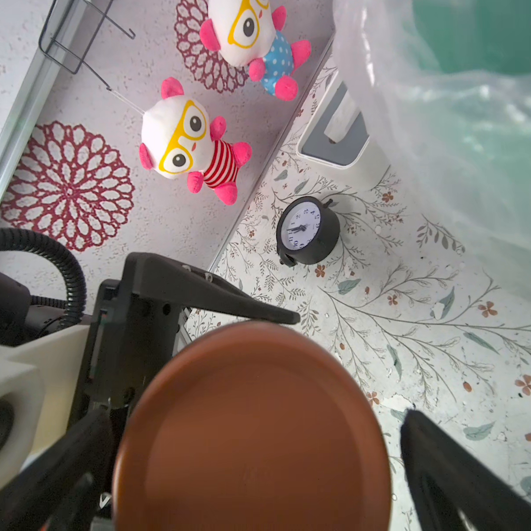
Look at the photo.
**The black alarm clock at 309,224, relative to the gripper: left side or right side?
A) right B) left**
A

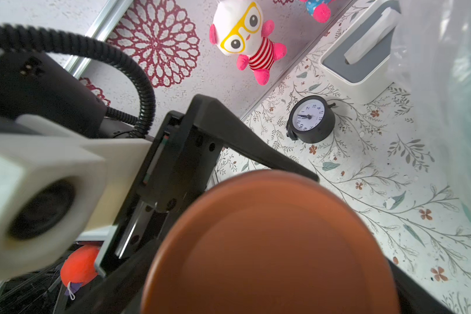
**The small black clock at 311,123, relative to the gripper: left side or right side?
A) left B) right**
B

